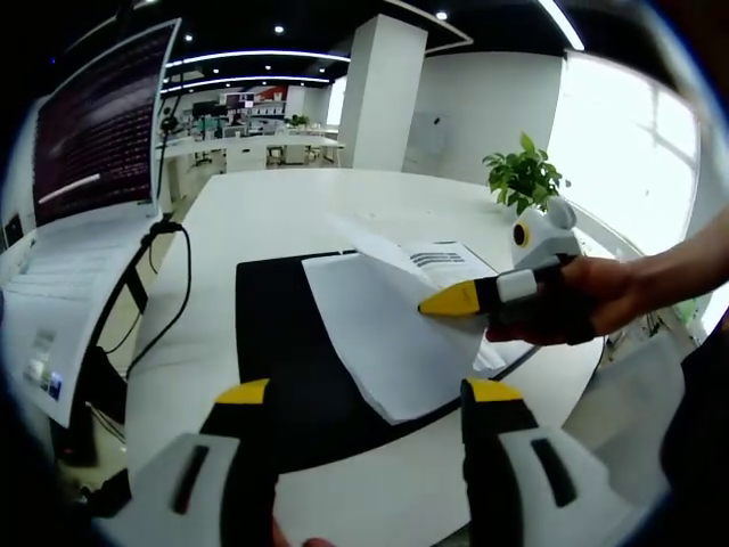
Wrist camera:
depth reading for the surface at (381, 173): 109 centimeters
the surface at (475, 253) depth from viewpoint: 52 centimeters
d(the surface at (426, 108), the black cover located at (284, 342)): 385 centimeters
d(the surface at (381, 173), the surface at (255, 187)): 62 centimeters
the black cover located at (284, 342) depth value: 26 centimeters
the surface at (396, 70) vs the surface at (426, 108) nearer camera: the surface at (396, 70)
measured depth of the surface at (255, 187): 70 centimeters
